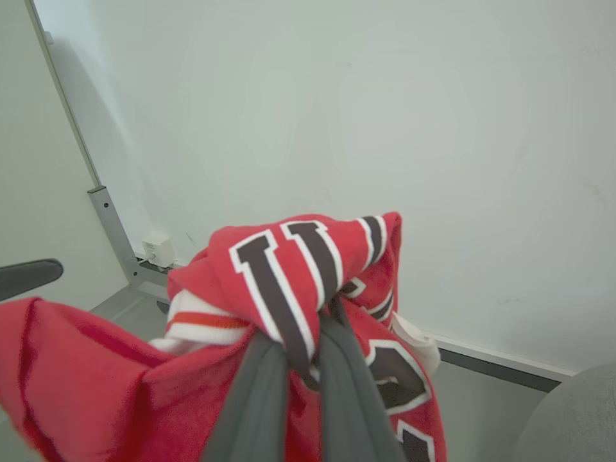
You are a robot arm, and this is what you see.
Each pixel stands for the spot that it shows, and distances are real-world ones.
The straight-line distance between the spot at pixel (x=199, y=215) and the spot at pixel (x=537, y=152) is 77cm.
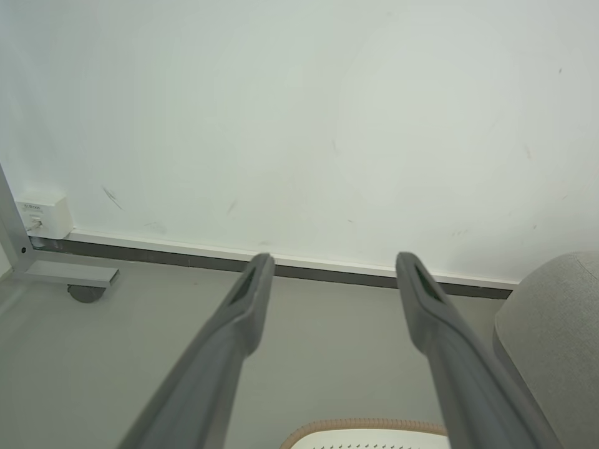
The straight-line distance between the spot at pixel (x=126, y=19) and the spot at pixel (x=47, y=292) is 57cm.
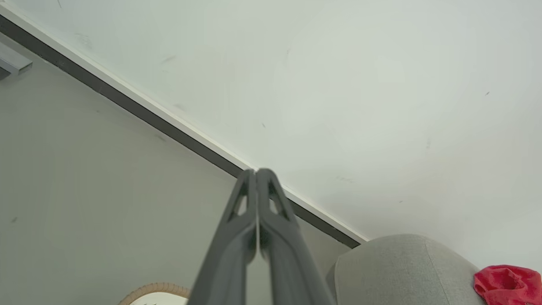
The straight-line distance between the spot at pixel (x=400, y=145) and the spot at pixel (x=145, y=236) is 65cm.
